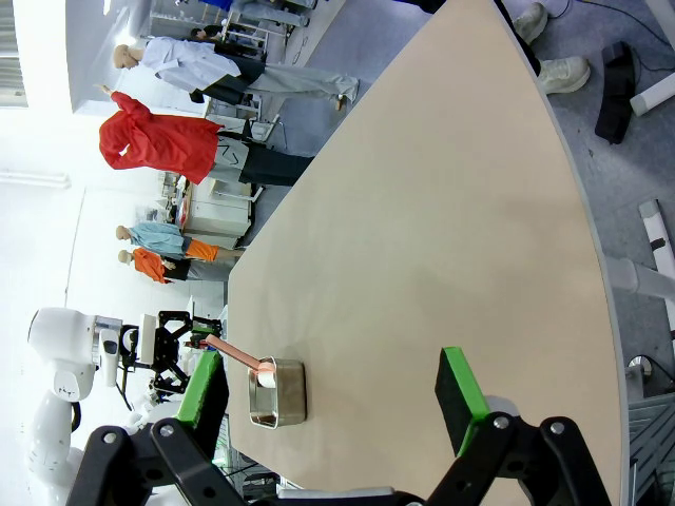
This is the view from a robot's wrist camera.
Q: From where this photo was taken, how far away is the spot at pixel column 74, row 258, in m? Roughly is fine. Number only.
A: 3.85
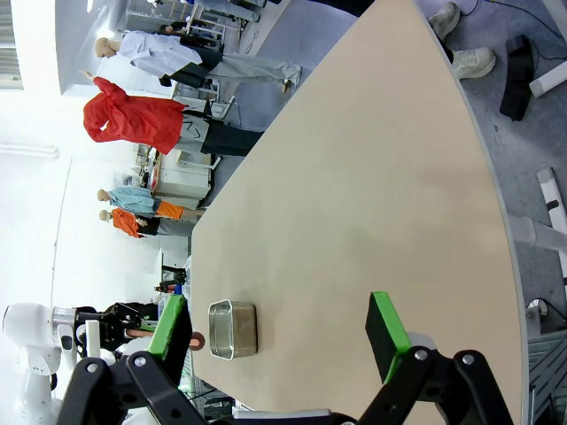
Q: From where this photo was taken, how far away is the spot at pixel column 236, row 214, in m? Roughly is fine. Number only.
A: 0.80
